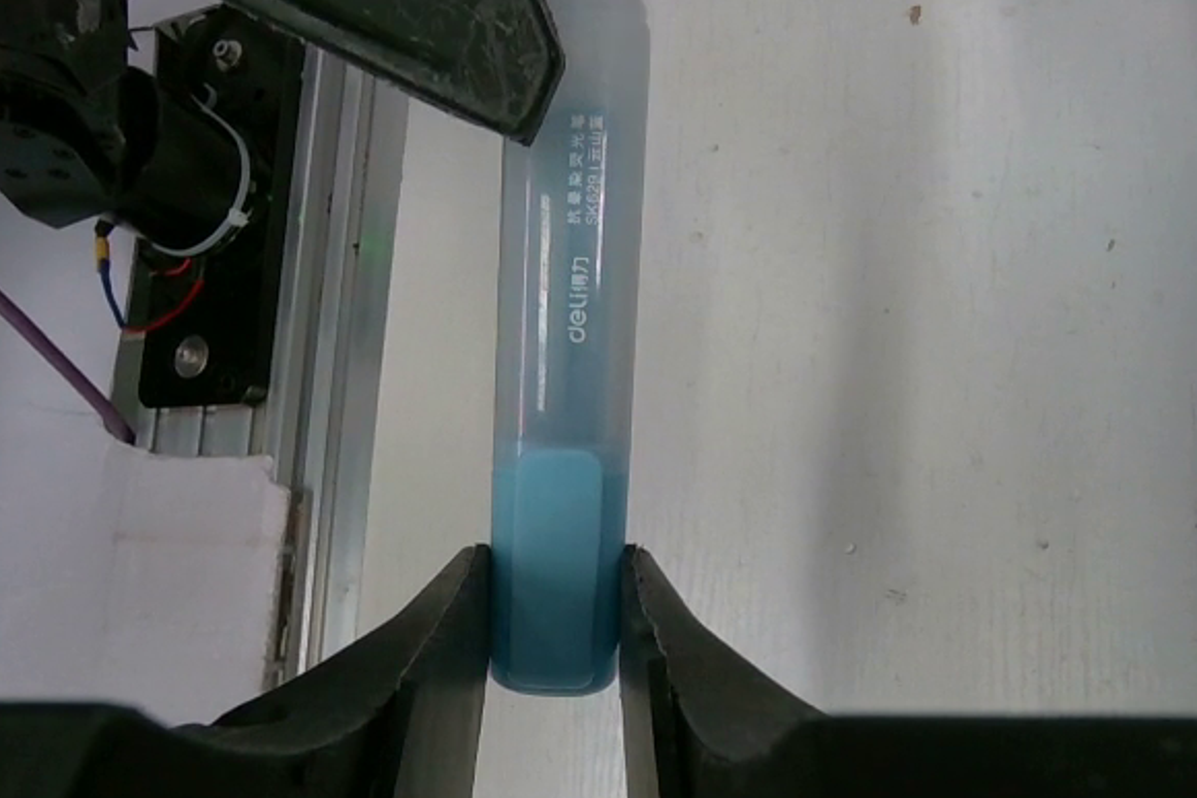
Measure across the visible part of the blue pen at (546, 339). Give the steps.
Physical size ≈ 2.3 cm
Edges: (499, 337), (633, 344)
Size in pixels = √((633 - 499)² + (344 - 337)²) = 134 px
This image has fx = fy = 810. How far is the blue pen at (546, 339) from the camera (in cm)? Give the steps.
Distance = focal length × physical size / size in pixels = 810 × 2.3 / 134 = 13.9 cm
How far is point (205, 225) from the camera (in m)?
0.352
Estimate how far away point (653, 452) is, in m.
0.290
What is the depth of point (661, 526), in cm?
28.5
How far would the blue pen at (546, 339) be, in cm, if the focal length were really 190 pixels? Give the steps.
Distance = focal length × physical size / size in pixels = 190 × 2.3 / 134 = 3.3 cm
